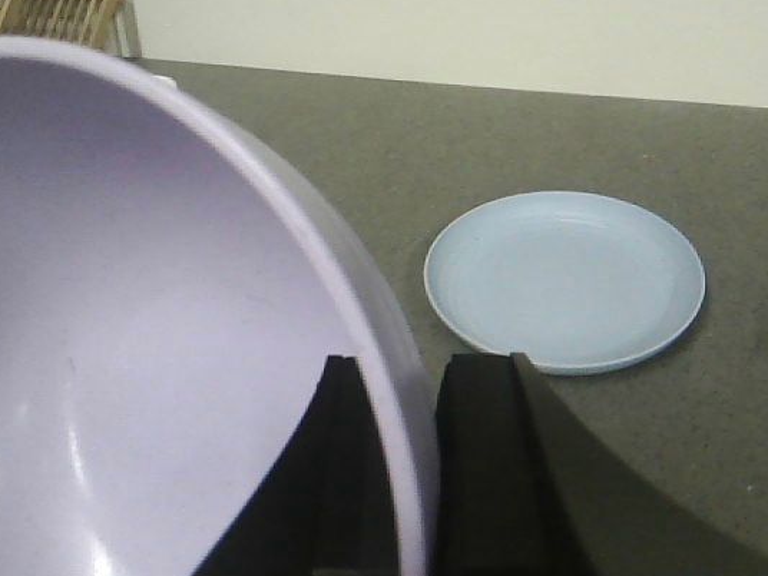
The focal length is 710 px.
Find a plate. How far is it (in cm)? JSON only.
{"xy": [579, 281], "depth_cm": 59.2}
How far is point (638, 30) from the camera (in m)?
0.85
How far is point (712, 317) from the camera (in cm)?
55.8
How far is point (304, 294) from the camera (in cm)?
14.0
